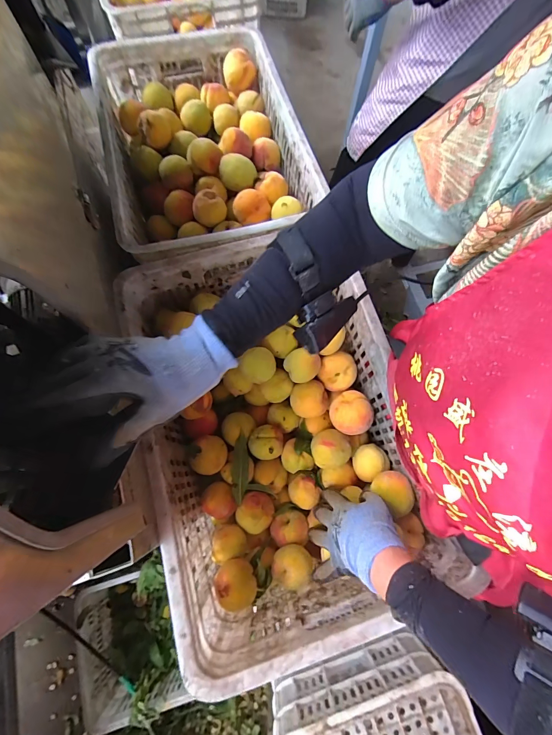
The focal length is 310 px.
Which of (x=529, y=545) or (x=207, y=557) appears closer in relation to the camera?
(x=529, y=545)

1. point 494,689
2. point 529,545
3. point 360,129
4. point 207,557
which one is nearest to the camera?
point 529,545

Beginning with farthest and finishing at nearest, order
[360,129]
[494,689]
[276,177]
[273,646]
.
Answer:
[360,129] → [276,177] → [273,646] → [494,689]

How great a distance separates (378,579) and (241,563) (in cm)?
24.1

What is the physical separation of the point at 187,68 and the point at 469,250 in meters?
0.91

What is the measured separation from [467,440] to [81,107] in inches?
32.76

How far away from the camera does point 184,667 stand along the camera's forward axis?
0.33 m

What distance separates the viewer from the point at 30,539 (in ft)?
0.48

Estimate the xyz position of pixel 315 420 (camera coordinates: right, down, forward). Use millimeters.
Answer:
(70, 94, 556)

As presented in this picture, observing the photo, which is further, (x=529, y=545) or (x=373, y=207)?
(x=373, y=207)

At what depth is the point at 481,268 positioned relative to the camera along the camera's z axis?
210 millimetres

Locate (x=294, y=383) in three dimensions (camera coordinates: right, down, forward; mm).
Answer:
(32, 27, 546)

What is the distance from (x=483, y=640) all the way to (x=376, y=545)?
109 millimetres

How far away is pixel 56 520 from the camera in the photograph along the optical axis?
0.938 ft

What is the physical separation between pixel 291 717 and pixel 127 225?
0.94 metres

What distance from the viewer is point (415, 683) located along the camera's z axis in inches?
22.35

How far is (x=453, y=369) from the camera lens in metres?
0.23

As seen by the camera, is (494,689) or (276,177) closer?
(494,689)

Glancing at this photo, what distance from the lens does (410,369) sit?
0.30 meters

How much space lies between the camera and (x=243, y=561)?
49.5 cm

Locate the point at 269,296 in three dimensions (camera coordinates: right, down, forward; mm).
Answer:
(-6, -66, 291)

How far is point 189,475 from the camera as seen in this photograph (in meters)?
0.52

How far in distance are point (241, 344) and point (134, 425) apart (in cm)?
11.3
